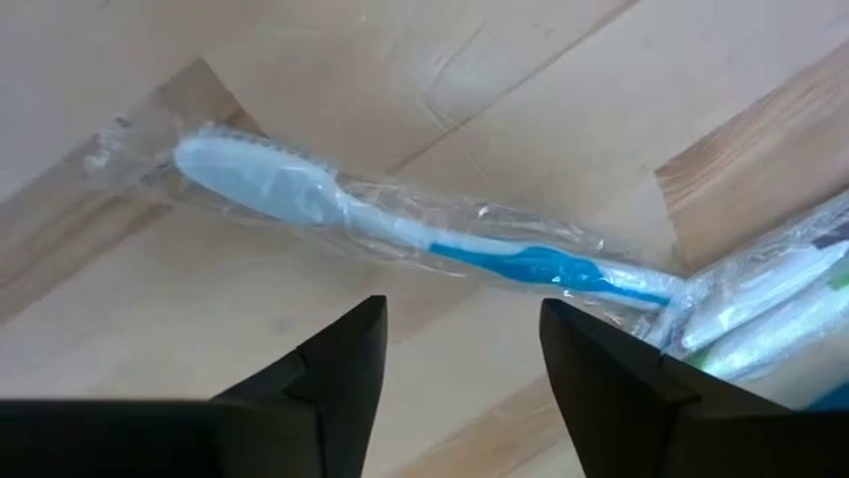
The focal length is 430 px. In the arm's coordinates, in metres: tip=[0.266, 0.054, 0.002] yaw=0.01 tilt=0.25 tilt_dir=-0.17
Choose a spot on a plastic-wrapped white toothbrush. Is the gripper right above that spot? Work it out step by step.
Plastic-wrapped white toothbrush: pixel (397, 227)
Where the gripper would land: (450, 287)
Offset right in the picture ≈ -0.015 m
Offset up in the picture ≈ 0.019 m
Picture right, in the arm's axes = (cos(yaw), sin(yaw)) = (cos(0.01), sin(0.01)) = (1.000, 0.010)
Picture up, in the arm's axes = (-sin(yaw), cos(yaw)) = (-0.010, 1.000)
Move = offset right × picture right + offset up × picture up = -0.015 × (1.000, 0.010) + 0.019 × (-0.010, 1.000) = (-0.015, 0.019) m
New position = tip + move = (0.266, 0.054) + (-0.015, 0.019) = (0.251, 0.073) m
Length of the move = √((-0.015)² + 0.019²) = 0.024 m
Lined up (within 0.02 m)? 0.024 ≥ 0.02, so no
